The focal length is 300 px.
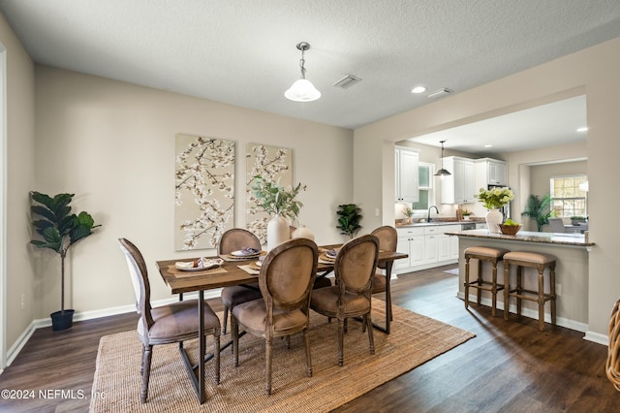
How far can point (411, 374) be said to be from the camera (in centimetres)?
225

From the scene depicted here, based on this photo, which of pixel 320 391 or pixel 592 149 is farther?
pixel 592 149

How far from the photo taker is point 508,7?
2244 mm

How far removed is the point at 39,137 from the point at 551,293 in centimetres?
564

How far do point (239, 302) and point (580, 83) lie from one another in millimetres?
3772

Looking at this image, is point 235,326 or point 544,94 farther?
point 544,94

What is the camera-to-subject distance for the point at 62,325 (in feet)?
9.93

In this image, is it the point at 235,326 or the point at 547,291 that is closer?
the point at 235,326

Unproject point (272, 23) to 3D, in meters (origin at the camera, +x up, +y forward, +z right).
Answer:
(1.50, 2.45, -0.31)

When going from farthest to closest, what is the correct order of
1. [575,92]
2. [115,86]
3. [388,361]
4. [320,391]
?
[115,86], [575,92], [388,361], [320,391]

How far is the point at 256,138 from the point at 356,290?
117 inches

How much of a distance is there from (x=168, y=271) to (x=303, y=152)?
334 cm

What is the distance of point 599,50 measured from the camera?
2742 mm

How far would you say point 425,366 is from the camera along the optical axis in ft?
7.73

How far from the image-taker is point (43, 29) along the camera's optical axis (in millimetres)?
2529

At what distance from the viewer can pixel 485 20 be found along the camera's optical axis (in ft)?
7.90

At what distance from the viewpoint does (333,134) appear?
5.46 meters

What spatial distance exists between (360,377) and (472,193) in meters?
6.69

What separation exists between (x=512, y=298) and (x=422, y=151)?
4009 mm

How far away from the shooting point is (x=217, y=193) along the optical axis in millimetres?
4137

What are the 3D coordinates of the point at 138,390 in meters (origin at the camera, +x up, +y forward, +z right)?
(-1.24, 2.03, -1.17)

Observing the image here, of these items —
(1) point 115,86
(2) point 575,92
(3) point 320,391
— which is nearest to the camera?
(3) point 320,391

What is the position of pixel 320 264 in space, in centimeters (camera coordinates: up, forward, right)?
(-47, 243, 8)
